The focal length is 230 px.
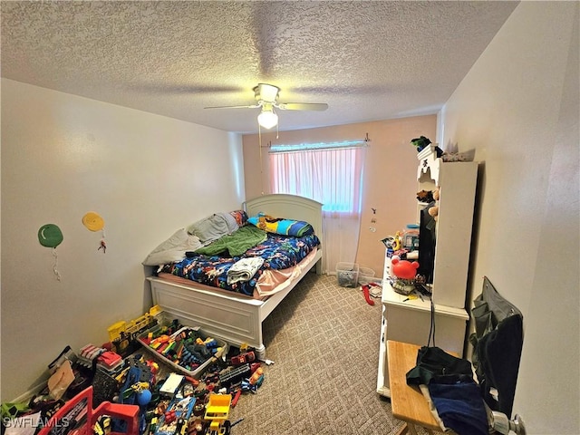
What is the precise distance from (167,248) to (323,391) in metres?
2.09

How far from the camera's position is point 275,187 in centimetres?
392

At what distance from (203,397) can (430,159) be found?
2.53 metres

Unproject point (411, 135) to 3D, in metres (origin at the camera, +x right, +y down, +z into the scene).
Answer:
(1.56, -1.05, 3.01)

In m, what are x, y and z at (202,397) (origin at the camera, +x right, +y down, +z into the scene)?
(-0.64, 1.32, 1.72)

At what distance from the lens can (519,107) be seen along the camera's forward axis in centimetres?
97

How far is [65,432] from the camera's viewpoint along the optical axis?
4.34ft

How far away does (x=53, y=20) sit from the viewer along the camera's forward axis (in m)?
0.98

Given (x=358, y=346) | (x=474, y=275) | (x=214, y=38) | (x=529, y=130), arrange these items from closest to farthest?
(x=529, y=130) → (x=214, y=38) → (x=474, y=275) → (x=358, y=346)

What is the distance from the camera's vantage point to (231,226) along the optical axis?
3.57 meters

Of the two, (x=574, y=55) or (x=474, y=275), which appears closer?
(x=574, y=55)

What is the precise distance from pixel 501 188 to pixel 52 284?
9.86 ft

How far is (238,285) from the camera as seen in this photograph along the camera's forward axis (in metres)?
2.10

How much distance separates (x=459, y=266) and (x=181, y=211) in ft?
9.54

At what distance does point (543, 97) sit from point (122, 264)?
120 inches

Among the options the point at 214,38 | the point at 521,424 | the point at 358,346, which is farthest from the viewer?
the point at 358,346

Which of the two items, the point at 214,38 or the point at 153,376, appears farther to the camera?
the point at 153,376

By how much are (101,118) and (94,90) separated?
35 centimetres

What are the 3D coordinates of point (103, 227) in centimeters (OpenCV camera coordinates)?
(-170, 9, 214)

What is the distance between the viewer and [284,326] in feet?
8.27

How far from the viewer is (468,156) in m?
1.54

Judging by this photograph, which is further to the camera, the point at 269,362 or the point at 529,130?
the point at 269,362

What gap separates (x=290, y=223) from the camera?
11.5ft
